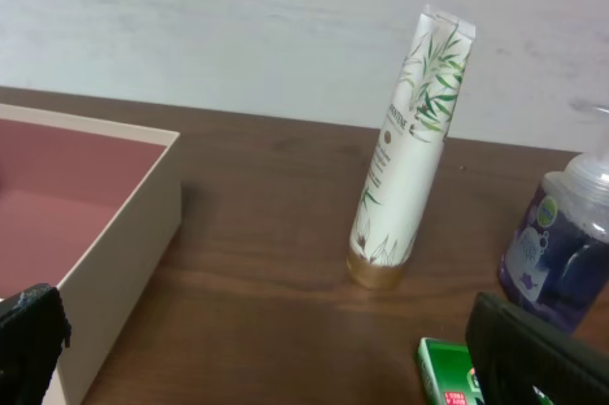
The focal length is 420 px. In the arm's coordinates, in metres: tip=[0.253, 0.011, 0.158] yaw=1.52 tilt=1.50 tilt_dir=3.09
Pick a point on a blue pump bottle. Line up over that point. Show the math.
Blue pump bottle: pixel (571, 233)
Where the gripper would land: below the image
Gap right in the image ≈ 0.216 m
Gap up in the image ≈ 0.164 m
Image right, in the arm's axes = (cos(yaw), sin(yaw)) = (cos(1.52), sin(1.52)) = (0.051, 0.999)
Image up, in the arm's axes = (-sin(yaw), cos(yaw)) = (-0.999, 0.051)
Move = gap right · image right + gap up · image up = 0.216 · (0.051, 0.999) + 0.164 · (-0.999, 0.051) = (-0.153, 0.224) m
New position = tip + move = (0.253, 0.011) + (-0.153, 0.224) = (0.100, 0.235) m
Length of the move = √((-0.153)² + 0.224²) = 0.271 m
Already lined up (within 0.02 m)? 0.271 ≥ 0.02, so no
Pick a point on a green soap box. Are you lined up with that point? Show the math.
Green soap box: pixel (444, 373)
Where the gripper would land: below the image
Gap right in the image ≈ 0.116 m
Gap up in the image ≈ 0.094 m
Image right, in the arm's axes = (cos(yaw), sin(yaw)) = (cos(1.52), sin(1.52)) = (0.051, 0.999)
Image up, in the arm's axes = (-sin(yaw), cos(yaw)) = (-0.999, 0.051)
Move = gap right · image right + gap up · image up = 0.116 · (0.051, 0.999) + 0.094 · (-0.999, 0.051) = (-0.088, 0.121) m
New position = tip + move = (0.253, 0.011) + (-0.088, 0.121) = (0.165, 0.132) m
Length of the move = √((-0.088)² + 0.121²) = 0.150 m
Lined up (within 0.02 m)? 0.150 ≥ 0.02, so no
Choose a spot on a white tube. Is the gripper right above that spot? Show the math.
White tube: pixel (412, 151)
Where the gripper would land: below the image
Gap right in the image ≈ 0.100 m
Gap up in the image ≈ 0.179 m
Image right, in the arm's axes = (cos(yaw), sin(yaw)) = (cos(1.52), sin(1.52)) = (0.051, 0.999)
Image up, in the arm's axes = (-sin(yaw), cos(yaw)) = (-0.999, 0.051)
Move = gap right · image right + gap up · image up = 0.100 · (0.051, 0.999) + 0.179 · (-0.999, 0.051) = (-0.174, 0.109) m
New position = tip + move = (0.253, 0.011) + (-0.174, 0.109) = (0.079, 0.120) m
Length of the move = √((-0.174)² + 0.109²) = 0.205 m
Lined up (within 0.02 m)? 0.205 ≥ 0.02, so no
